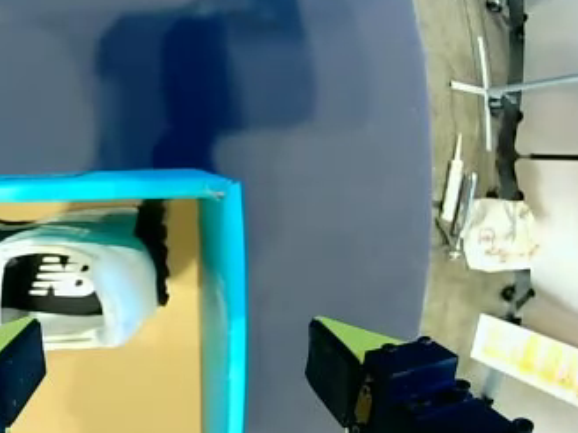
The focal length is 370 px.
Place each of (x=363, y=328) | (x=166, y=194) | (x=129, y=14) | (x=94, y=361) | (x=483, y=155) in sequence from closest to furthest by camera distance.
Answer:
1. (x=166, y=194)
2. (x=129, y=14)
3. (x=94, y=361)
4. (x=363, y=328)
5. (x=483, y=155)

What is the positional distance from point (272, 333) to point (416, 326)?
0.175 m

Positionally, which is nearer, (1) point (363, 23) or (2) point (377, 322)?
(1) point (363, 23)

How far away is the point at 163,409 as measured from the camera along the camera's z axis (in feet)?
1.022

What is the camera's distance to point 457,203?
1.387 metres

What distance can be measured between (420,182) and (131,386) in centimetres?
34.1

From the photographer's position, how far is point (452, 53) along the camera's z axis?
1297mm

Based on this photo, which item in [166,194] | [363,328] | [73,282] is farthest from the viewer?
[363,328]

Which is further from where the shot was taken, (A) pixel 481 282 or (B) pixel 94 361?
(A) pixel 481 282

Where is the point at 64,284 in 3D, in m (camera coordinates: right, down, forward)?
(-0.155, 0.052, 0.227)

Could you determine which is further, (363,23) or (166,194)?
(363,23)

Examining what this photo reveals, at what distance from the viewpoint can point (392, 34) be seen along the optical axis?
13.30 inches

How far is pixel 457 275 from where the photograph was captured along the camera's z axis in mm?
1455

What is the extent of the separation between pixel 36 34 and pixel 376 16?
321 millimetres

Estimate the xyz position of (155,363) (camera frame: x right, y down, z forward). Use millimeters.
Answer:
(-112, 136, 303)

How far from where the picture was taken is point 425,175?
0.369m

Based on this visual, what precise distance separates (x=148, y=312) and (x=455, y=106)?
1.433 metres

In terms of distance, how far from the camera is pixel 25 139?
0.243 meters

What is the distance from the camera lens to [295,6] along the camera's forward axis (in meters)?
0.302

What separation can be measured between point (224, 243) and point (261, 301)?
0.173 meters

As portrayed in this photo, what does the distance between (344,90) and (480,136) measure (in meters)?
1.327

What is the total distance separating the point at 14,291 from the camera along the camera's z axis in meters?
0.213

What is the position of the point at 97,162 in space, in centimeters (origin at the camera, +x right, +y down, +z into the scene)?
(-15.1, -4.2, 26.7)
